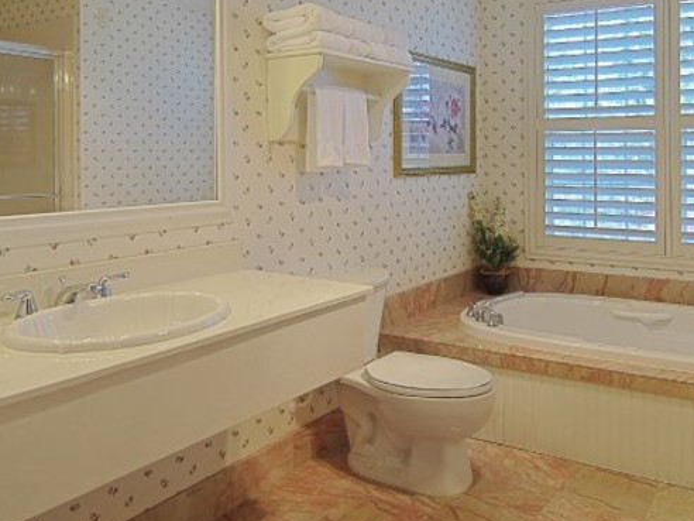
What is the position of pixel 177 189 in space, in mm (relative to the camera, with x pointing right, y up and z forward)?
(-557, 234, 2391)

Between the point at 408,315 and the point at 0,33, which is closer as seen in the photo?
the point at 0,33

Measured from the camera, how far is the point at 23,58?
1962 millimetres

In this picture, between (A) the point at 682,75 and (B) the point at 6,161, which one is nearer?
(B) the point at 6,161

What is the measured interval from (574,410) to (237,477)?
4.46ft

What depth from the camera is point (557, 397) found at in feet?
9.63

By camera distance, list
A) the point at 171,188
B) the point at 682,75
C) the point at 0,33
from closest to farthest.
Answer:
the point at 0,33
the point at 171,188
the point at 682,75

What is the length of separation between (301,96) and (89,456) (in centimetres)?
166

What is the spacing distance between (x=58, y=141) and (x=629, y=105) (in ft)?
9.51

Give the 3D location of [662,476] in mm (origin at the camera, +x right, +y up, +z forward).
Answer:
(1220, -834, 2723)

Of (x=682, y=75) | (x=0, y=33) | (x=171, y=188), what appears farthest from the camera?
(x=682, y=75)

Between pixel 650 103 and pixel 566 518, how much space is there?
2.24 m

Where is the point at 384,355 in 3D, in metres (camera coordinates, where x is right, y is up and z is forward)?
(0.18, -0.44, 3.37)

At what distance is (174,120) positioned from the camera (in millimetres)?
2362

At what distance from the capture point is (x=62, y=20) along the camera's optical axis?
6.76ft

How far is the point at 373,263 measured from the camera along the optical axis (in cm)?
333

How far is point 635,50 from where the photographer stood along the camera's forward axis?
12.0ft

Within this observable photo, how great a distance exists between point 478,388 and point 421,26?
1.95 m

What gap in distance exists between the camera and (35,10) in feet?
6.53

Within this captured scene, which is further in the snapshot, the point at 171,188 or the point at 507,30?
the point at 507,30

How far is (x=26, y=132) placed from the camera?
1.98 m

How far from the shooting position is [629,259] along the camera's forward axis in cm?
380

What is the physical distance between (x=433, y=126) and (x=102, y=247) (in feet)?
6.82
